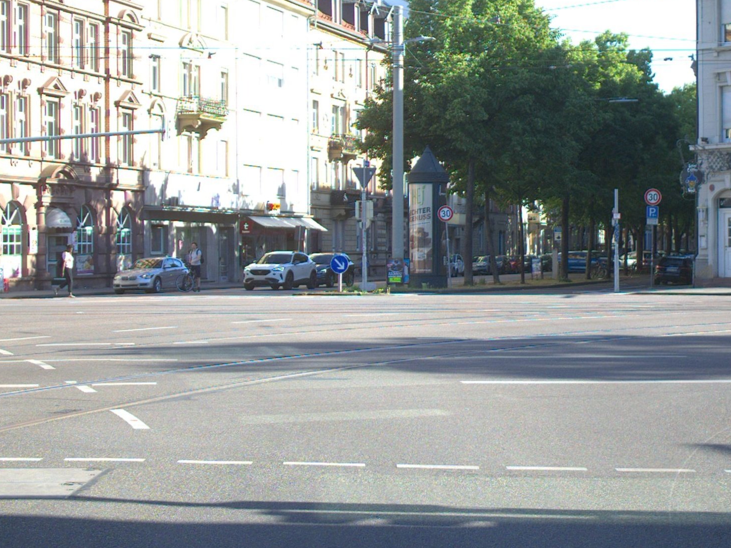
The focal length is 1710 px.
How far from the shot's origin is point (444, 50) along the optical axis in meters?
69.5

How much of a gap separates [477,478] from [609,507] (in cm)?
118

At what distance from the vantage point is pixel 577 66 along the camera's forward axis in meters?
68.9

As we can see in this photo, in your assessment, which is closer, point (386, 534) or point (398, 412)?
point (386, 534)

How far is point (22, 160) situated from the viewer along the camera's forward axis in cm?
6562

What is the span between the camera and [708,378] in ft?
58.5

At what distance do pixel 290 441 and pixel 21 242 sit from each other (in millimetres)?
55683

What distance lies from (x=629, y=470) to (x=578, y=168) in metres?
64.4

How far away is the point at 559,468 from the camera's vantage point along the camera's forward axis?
1101 centimetres

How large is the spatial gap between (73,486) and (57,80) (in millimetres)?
60085

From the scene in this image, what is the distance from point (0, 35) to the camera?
209 feet

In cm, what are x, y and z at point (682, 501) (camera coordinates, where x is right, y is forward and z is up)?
(181, 970, -129)

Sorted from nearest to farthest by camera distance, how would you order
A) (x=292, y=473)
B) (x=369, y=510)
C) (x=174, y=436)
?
1. (x=369, y=510)
2. (x=292, y=473)
3. (x=174, y=436)

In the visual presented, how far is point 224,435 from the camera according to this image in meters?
12.6

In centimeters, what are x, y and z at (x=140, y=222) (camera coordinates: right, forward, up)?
(-993, 7549, 226)

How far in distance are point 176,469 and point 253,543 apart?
8.30ft

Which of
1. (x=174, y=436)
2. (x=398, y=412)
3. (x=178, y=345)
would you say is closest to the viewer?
(x=174, y=436)

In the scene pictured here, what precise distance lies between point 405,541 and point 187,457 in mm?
3121

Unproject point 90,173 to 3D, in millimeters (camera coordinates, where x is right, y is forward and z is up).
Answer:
(-11214, 69763, 4077)

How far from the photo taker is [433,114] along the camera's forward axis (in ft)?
225

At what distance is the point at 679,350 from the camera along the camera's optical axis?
21.5 metres

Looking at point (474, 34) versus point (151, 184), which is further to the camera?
point (151, 184)

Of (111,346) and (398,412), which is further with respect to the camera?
(111,346)
